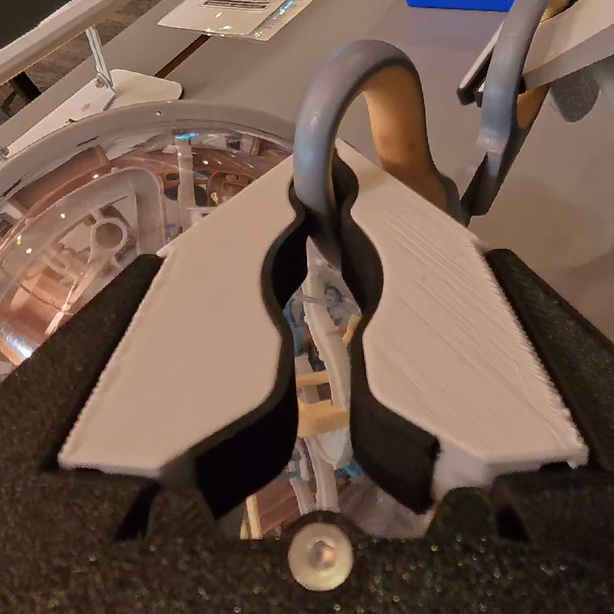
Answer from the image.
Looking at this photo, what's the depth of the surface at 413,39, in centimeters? 49.6 centimeters
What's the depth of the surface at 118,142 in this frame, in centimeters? 17.7 centimeters
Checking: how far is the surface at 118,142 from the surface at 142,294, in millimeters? 109 millimeters
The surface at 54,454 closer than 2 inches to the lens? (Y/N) N
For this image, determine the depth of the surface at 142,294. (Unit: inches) 3.5 inches
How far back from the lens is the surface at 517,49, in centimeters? 16.4 centimeters
